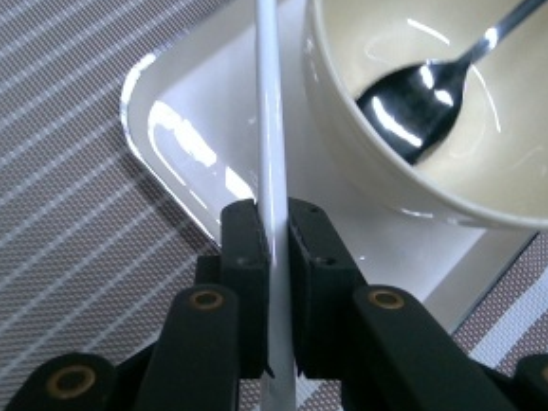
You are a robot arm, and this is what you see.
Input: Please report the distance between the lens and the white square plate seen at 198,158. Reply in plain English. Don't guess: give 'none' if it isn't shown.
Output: Looks like 16.5 cm.
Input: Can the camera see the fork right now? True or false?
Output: false
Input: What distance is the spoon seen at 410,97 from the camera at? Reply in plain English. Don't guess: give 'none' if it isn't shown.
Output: Its depth is about 15.6 cm.
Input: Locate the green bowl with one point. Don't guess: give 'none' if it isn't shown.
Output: none
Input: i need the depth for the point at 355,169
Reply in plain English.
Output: I'd estimate 13.7 cm.
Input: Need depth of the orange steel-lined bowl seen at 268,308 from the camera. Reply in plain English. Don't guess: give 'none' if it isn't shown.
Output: none
